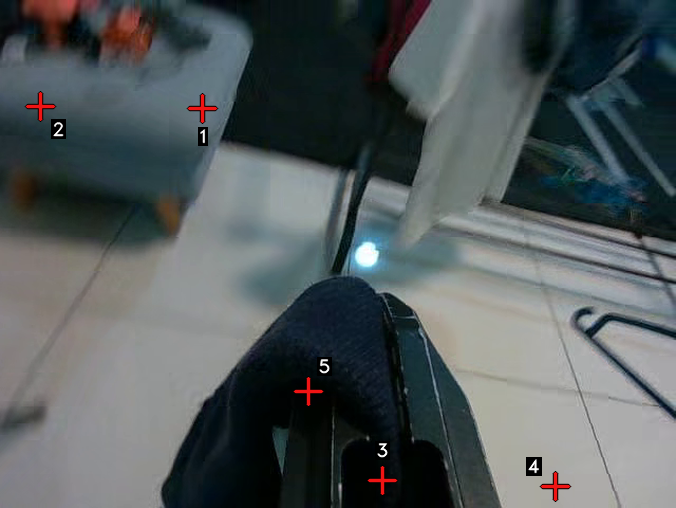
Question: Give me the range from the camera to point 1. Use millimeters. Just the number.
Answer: 871

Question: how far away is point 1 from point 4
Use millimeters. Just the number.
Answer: 1071

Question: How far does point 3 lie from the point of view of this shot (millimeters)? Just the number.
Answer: 60

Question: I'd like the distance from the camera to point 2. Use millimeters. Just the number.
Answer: 800

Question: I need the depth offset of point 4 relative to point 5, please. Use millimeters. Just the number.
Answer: 801

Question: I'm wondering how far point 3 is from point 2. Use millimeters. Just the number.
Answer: 987

